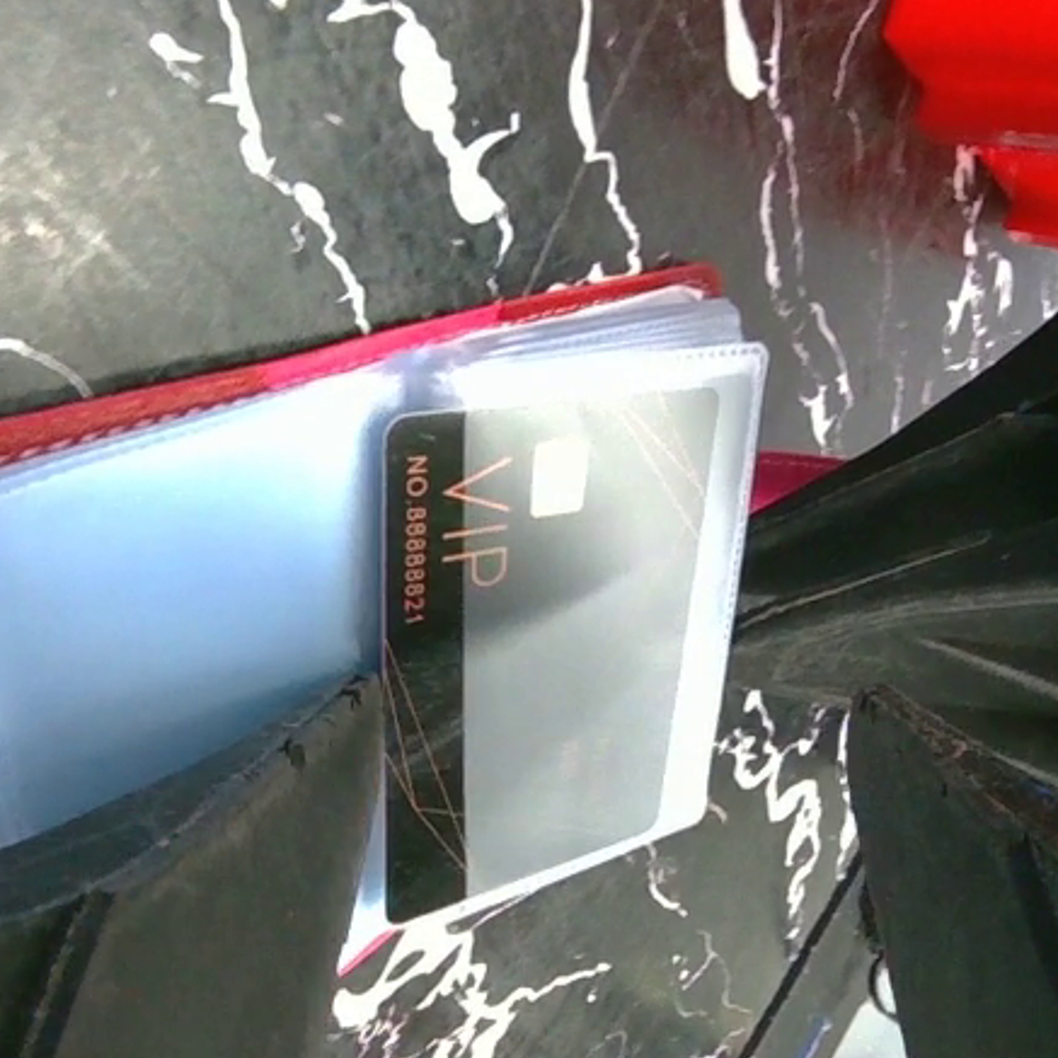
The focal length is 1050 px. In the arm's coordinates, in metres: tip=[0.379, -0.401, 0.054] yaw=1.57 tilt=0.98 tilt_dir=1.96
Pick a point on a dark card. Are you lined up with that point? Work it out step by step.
Dark card: pixel (548, 495)
Going straight down, the gripper lands at: (520, 655)
Gap right in the image ≈ 0.007 m
Gap up in the image ≈ 0.024 m
Image right, in the arm's axes = (cos(yaw), sin(yaw)) = (cos(1.57), sin(1.57)) = (0.001, 1.000)
Image up, in the arm's axes = (-sin(yaw), cos(yaw)) = (-1.000, 0.001)
Move = gap right * image right + gap up * image up = 0.007 * (0.001, 1.000) + 0.024 * (-1.000, 0.001) = (-0.024, 0.007) m
Goal = tip + move = (0.379, -0.401) + (-0.024, 0.007) = (0.355, -0.394) m
Distance to move = sqrt((-0.024)^2 + 0.007^2) = 0.025 m
Lined up (within 0.02 m)? 0.025 >= 0.02, so no
